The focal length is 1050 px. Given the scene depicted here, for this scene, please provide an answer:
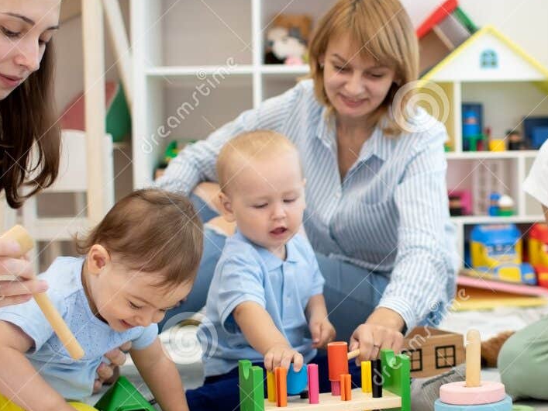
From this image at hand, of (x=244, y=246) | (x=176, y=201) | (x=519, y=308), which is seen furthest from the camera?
(x=519, y=308)

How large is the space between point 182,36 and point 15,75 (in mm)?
2466

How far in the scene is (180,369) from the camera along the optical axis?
2.18 meters

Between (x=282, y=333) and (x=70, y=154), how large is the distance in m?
1.58

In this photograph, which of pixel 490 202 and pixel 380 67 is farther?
pixel 490 202

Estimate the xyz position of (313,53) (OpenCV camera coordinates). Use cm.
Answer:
(7, -27, 188)

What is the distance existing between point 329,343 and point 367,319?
30 centimetres

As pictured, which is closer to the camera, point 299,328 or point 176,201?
point 176,201

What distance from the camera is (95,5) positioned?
2954 millimetres

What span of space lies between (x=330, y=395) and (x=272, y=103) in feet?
2.40

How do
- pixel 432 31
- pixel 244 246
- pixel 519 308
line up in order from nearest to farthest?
1. pixel 244 246
2. pixel 519 308
3. pixel 432 31

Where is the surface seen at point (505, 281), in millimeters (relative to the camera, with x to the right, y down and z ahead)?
(760, 250, 3416)

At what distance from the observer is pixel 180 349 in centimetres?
247

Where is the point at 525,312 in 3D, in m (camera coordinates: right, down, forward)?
(0.73, 0.31, 3.00)

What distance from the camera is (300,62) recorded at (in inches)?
137

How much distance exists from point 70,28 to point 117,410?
2.31 metres

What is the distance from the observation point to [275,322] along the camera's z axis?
1.72 m

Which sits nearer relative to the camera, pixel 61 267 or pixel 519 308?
pixel 61 267

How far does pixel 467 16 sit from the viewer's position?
3685 millimetres

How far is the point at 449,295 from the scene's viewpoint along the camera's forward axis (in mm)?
1868

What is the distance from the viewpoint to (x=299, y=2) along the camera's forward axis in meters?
3.72

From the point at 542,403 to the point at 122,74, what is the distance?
6.42 feet

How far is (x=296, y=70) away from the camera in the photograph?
11.2 ft
